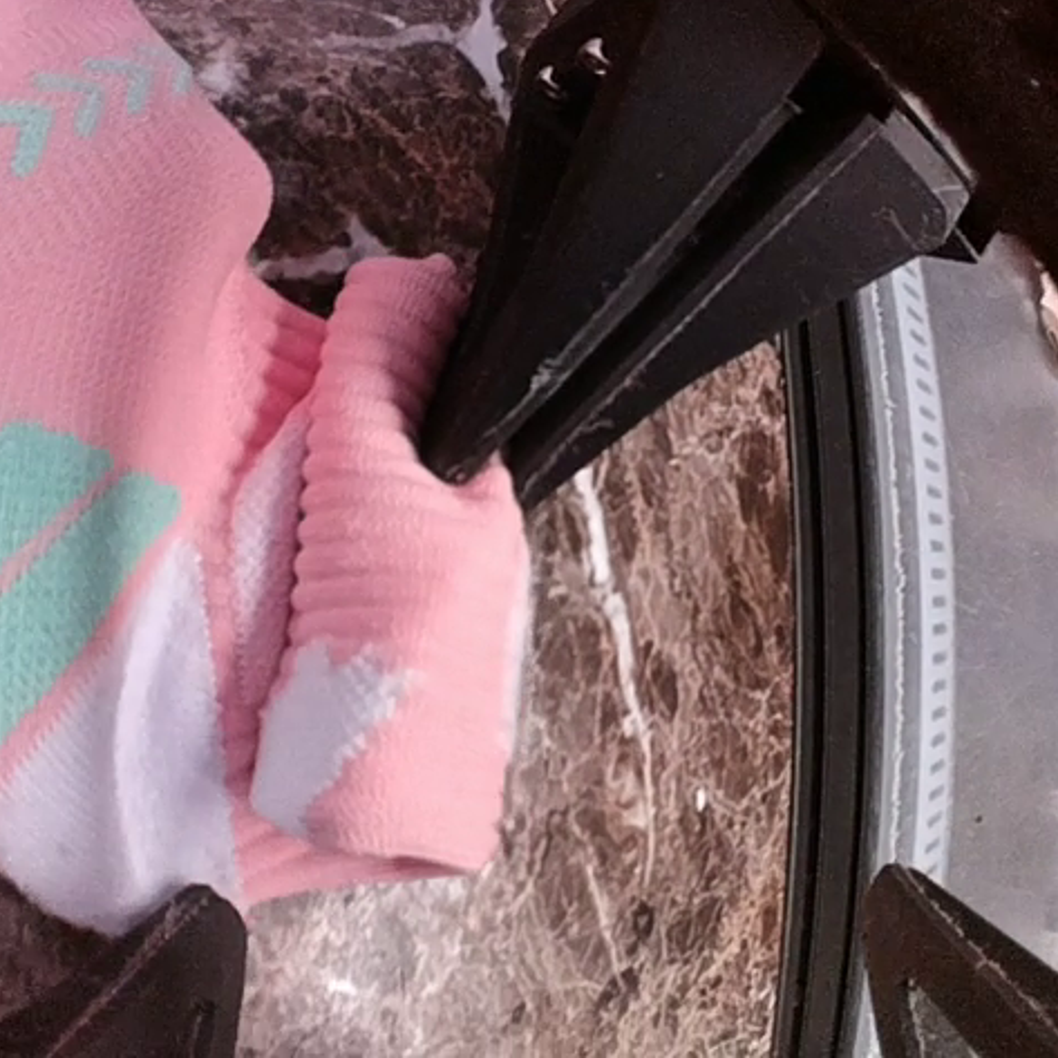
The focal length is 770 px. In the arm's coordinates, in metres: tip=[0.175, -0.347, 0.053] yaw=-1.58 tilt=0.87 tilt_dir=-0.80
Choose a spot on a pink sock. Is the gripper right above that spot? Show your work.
Pink sock: at (65, 432)
Spot straight below the gripper: (407, 866)
Gap right in the picture ≈ -0.060 m
Gap up in the picture ≈ 0.063 m
Picture right, in the arm's axes = (cos(yaw), sin(yaw)) = (cos(-1.58), sin(-1.58)) = (-0.009, -1.000)
Picture up, in the arm's axes = (-sin(yaw), cos(yaw)) = (1.000, -0.009)
Move = gap right × picture right + gap up × picture up = -0.060 × (-0.009, -1.000) + 0.063 × (1.000, -0.009) = (0.064, 0.059) m
Goal = tip + move = (0.175, -0.347) + (0.064, 0.059) = (0.239, -0.288) m
Length of the move = √(0.064² + 0.059²) = 0.087 m
Lined up (within 0.02 m)? 0.087 ≥ 0.02, so no
